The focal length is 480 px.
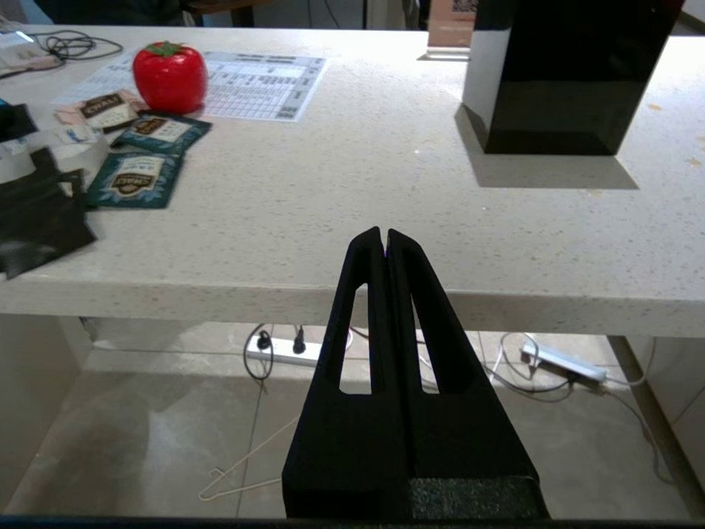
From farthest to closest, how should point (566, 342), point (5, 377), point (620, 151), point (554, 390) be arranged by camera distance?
point (566, 342), point (554, 390), point (5, 377), point (620, 151)

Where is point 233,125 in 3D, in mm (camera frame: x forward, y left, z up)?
(525, 131, 153)

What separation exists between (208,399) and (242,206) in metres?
0.967

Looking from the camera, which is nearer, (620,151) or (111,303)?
(111,303)

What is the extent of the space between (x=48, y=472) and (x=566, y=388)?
1.309 m

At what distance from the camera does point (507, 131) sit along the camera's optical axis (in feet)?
1.516

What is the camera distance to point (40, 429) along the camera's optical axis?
3.732 feet

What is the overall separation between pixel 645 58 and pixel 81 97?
607 mm

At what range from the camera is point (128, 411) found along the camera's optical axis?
3.971ft

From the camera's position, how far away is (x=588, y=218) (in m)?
0.402

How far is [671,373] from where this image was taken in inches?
43.18

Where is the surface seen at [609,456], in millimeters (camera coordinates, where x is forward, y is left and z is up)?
(1138, -615, -460)

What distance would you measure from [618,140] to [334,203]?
0.291 m

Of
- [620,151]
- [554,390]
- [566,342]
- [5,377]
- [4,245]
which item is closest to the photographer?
[4,245]

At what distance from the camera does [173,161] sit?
447 millimetres

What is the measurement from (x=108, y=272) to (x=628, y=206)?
426 millimetres

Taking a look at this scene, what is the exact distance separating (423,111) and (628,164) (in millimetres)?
222

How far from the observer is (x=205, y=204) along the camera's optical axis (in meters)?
0.407

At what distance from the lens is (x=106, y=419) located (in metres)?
1.192

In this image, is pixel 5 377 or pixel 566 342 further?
pixel 566 342

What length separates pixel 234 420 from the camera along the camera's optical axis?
1.193m

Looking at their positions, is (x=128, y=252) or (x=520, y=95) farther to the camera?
(x=520, y=95)

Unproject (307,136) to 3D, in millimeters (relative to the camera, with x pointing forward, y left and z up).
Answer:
(507, 48, 135)
